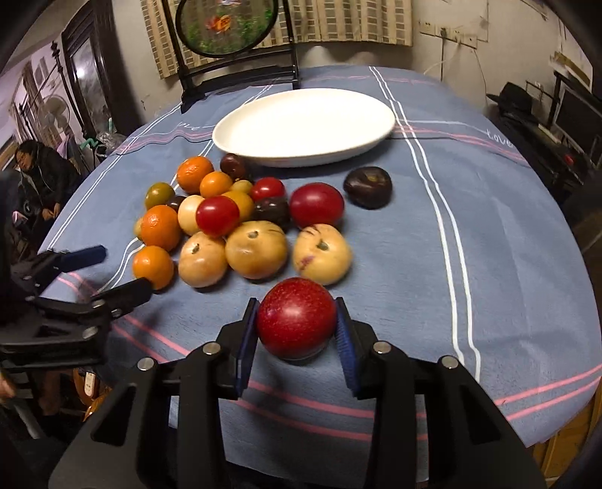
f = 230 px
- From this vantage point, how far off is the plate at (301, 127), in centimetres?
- roughly 31.1 centimeters
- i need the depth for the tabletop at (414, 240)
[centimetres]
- roughly 17.1 centimeters
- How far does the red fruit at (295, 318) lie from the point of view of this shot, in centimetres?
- roughly 9.4 centimeters
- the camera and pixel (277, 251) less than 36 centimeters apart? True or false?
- true
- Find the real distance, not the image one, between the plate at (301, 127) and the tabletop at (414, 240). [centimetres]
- roughly 23.9 centimeters
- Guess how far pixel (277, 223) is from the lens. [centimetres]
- roughly 18.1 centimeters
